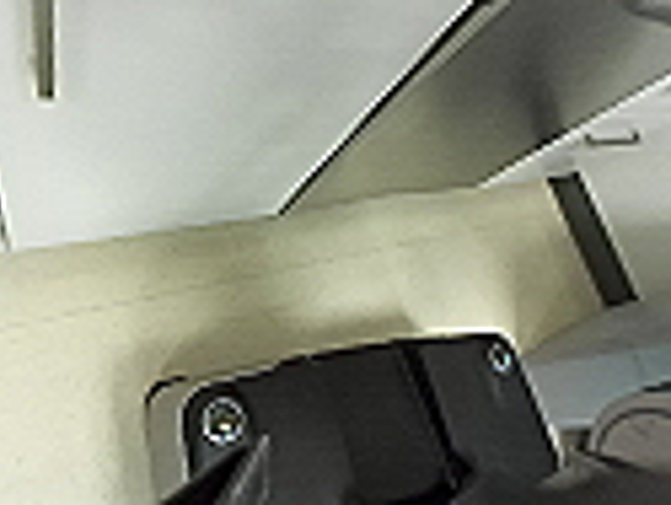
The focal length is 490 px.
Operator: Estimate how far from the lens point x=67, y=421 is. Measure in cm.
Robot: About 81.0 centimeters
Operator: Estimate depth: point x=319, y=282. Measure in cm.
Robot: About 111.0 centimeters
Operator: The point seen at x=50, y=357 is it farther from camera than point x=287, y=131?
Robot: Yep
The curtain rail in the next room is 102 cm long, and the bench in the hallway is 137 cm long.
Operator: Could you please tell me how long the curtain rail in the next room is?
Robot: The curtain rail is 102 cm long.
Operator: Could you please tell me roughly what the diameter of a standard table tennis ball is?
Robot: A standard table tennis ball is about 40 mm in diameter.
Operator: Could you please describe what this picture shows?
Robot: A tilted, blurry indoor view shows a beige surface, pale panels with handles, and a black device with round metal fasteners in the foreground.
Operator: Please tell me the depth of point x=254, y=314 as seen from the camera. Measure in cm.
Robot: About 101.1 centimeters
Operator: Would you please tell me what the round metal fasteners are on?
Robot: On the black device
